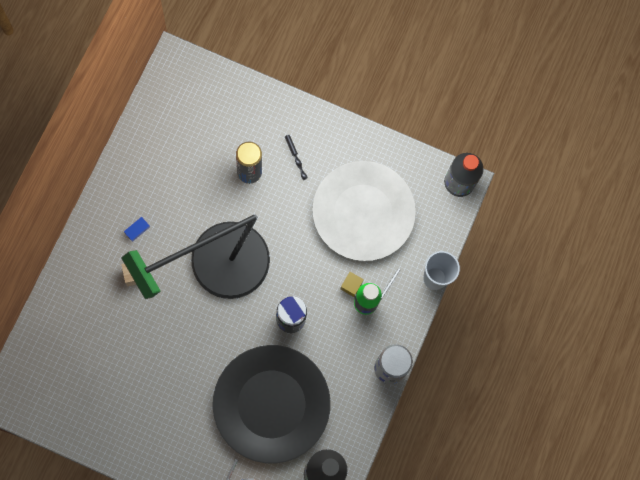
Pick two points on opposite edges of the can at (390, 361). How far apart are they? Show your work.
Real size ≈ 6.4 cm
Endpoints: (381, 352), (404, 375)
Apparent size = √((404 - 381)² + (375 - 352)²) = 33 px
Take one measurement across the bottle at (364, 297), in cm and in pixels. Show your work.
Real size ≈ 4.8 cm
Endpoints: (357, 293), (378, 304)
Apparent size = √((378 - 357)² + (304 - 293)²) = 24 px
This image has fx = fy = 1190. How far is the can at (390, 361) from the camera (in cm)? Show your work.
Distance from the camera = focal length · real size / apparent size = 1190 · 6.4 / 33 = 230.8 cm
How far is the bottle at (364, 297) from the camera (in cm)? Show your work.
Distance from the camera = focal length · real size / apparent size = 1190 · 4.8 / 24 = 238.0 cm
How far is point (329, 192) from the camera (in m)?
2.525
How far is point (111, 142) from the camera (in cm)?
254.2
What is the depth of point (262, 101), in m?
2.579
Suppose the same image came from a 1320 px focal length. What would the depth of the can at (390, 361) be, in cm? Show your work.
Distance from the camera = focal length · real size / apparent size = 1320 · 6.4 / 33 = 256.0 cm
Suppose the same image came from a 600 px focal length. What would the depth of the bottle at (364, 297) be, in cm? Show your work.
Distance from the camera = focal length · real size / apparent size = 600 · 4.8 / 24 = 120.0 cm
